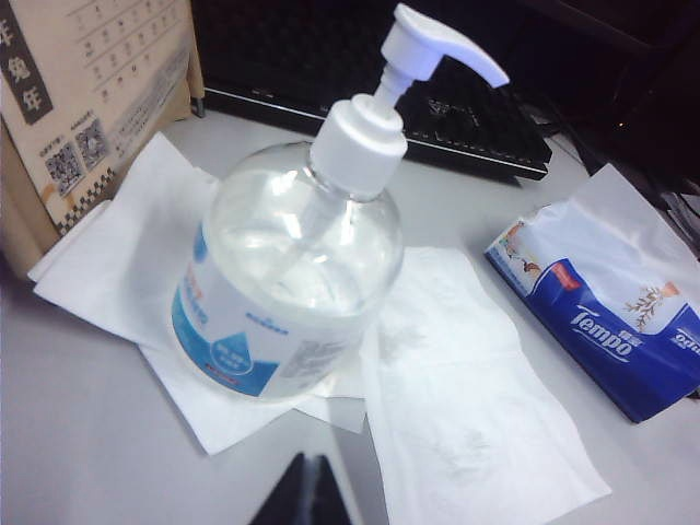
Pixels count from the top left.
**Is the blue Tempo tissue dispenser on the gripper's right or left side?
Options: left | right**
right

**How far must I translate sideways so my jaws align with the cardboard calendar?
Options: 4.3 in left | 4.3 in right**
4.3 in left

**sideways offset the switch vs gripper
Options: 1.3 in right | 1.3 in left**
1.3 in right

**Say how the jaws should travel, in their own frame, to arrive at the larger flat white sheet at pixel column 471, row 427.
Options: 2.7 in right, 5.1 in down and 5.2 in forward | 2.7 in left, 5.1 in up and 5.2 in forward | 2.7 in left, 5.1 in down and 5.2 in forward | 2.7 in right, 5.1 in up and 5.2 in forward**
2.7 in right, 5.1 in down and 5.2 in forward

